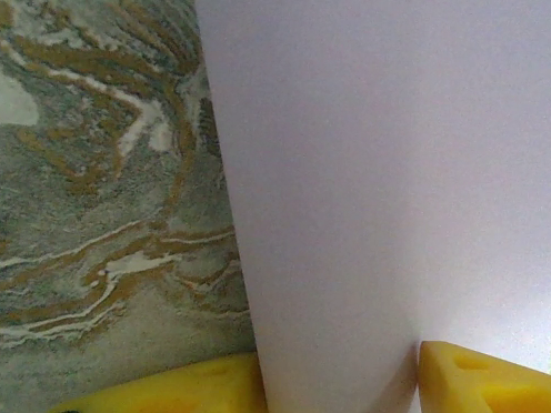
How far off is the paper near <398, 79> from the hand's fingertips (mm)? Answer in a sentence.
From the end effector fingertips to the paper near <398, 79> it is 60 mm.
